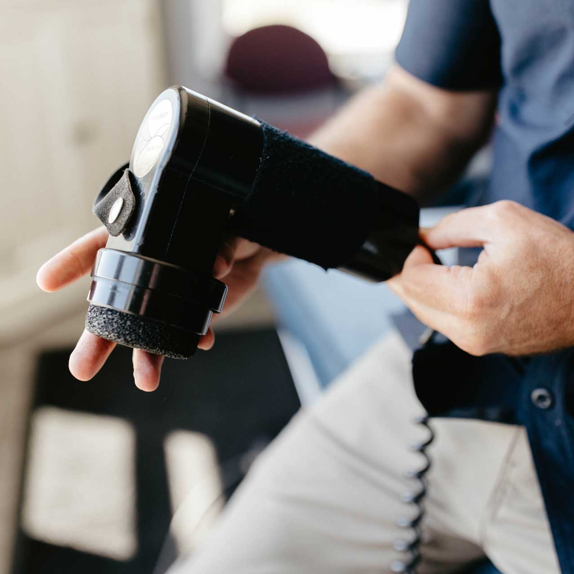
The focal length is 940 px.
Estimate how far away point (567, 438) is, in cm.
58.9
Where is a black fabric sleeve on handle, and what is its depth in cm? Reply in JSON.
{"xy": [307, 202], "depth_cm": 51.6}
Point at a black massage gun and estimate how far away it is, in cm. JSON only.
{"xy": [217, 202], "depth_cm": 49.5}
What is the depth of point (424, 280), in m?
0.54
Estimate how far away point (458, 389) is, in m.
0.64
